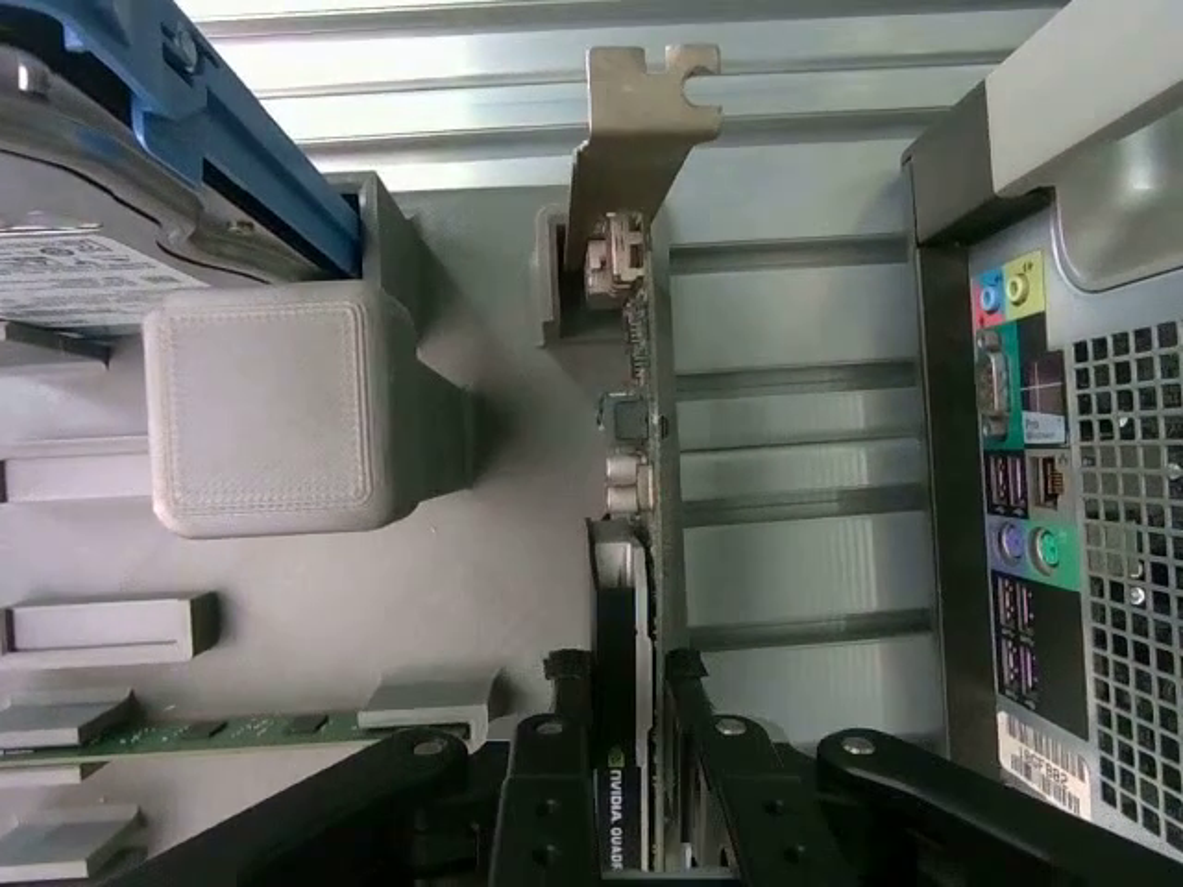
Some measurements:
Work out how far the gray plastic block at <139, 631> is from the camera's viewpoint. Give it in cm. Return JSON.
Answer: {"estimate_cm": 21}
